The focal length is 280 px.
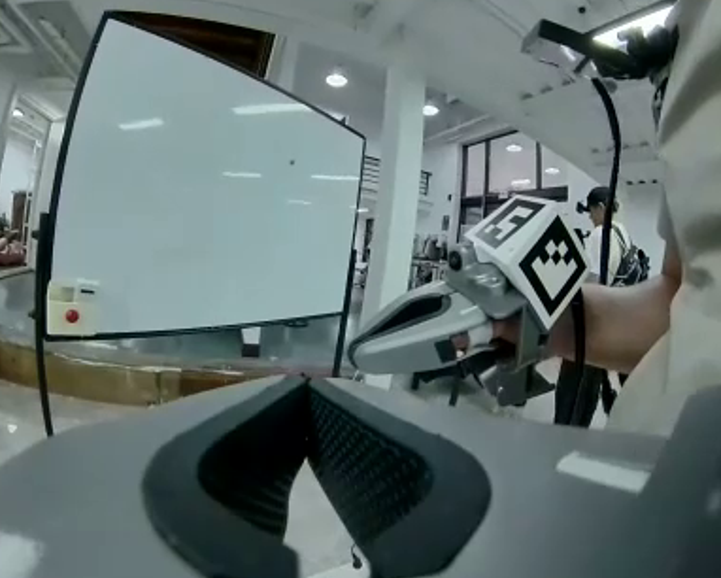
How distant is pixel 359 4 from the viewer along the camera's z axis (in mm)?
1484

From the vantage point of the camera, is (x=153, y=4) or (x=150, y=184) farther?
(x=153, y=4)

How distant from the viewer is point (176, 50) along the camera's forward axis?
53.1 cm

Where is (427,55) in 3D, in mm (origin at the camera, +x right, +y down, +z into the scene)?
(643, -1880, 1899)

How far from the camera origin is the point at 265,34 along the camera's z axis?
5.585ft

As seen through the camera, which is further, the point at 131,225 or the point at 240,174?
the point at 240,174

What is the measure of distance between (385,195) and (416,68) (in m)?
1.084

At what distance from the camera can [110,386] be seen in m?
1.310

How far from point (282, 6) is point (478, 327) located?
7.439ft

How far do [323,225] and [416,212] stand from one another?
3.414 feet

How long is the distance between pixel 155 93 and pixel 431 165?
7.272 m

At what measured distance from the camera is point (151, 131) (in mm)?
562

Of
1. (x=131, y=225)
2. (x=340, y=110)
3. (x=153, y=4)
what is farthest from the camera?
(x=340, y=110)

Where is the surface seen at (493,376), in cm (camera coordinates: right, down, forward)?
(11.0, 7.3, 23.3)

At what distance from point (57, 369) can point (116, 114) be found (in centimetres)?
166.8

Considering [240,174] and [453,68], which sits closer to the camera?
[240,174]

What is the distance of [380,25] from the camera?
1.495 metres

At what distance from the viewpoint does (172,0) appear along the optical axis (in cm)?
101.2

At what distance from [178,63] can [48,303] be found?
744mm

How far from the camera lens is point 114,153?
50.1cm

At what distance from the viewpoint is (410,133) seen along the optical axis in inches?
74.89

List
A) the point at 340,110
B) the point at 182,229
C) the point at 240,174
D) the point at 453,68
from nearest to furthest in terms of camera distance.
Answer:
the point at 182,229 < the point at 240,174 < the point at 453,68 < the point at 340,110

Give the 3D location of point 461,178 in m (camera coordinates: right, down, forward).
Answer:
(2.781, -2.853, 7.223)
